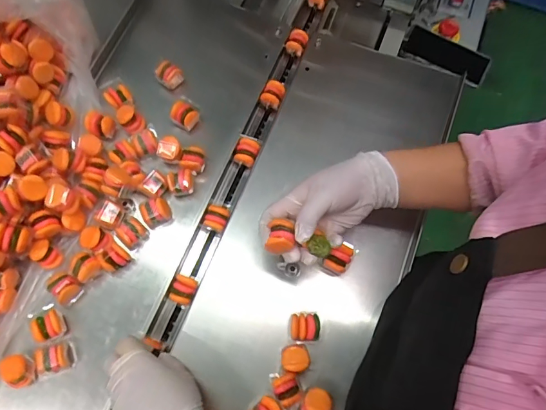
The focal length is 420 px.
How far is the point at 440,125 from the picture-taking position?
2.983 ft

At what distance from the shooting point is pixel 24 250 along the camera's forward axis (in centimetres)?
48.0

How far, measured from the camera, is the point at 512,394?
23.4cm

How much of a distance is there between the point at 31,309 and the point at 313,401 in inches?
13.62

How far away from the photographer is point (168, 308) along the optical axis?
520 mm

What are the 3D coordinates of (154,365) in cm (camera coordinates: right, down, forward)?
(-11.7, 15.9, 41.6)

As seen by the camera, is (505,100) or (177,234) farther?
(505,100)

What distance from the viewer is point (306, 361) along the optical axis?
458 millimetres

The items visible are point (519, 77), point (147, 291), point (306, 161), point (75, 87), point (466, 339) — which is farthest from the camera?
point (519, 77)

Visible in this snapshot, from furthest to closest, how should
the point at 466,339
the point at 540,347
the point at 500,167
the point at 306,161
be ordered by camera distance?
the point at 306,161 > the point at 500,167 > the point at 466,339 > the point at 540,347

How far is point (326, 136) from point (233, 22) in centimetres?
41.6

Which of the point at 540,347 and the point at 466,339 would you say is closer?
the point at 540,347

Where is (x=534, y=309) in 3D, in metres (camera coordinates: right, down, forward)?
(0.154, 0.062, 0.248)

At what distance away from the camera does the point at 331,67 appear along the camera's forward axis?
2.746ft

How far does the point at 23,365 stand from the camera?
1.492 feet

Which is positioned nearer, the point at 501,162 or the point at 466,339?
the point at 466,339

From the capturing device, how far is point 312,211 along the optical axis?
0.431 meters

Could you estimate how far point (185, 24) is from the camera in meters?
0.777

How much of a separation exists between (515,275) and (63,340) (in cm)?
47.2

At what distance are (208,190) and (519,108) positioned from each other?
151.7cm

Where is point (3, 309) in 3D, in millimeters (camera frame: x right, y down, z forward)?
(-307, 119, 480)

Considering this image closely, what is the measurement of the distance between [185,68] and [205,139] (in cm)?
37.0

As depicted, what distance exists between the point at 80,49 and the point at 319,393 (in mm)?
507
